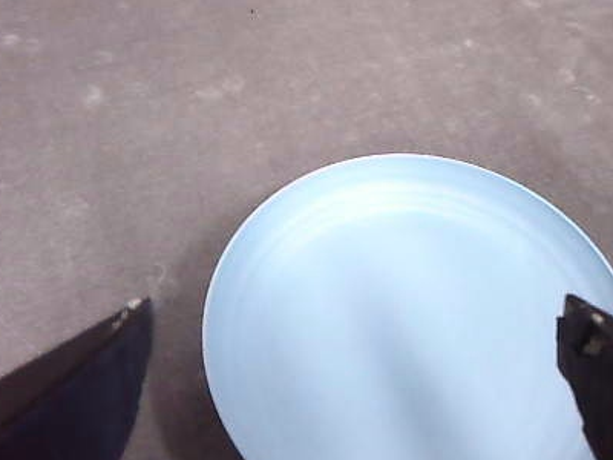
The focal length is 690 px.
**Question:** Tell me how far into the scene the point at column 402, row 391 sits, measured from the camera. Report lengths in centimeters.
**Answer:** 32.0 centimeters

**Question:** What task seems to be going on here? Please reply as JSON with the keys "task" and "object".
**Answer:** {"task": "gripper positioned over a plate, perhaps to pick it up or place something on it", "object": "plate"}

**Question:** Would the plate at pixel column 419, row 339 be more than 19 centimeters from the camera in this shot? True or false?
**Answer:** True

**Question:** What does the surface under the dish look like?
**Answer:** Greyish-brown with faint pale smudges

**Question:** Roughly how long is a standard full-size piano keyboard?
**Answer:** About 1.2 metres (4 feet)

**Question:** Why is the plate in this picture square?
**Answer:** It isn't square; it's round.

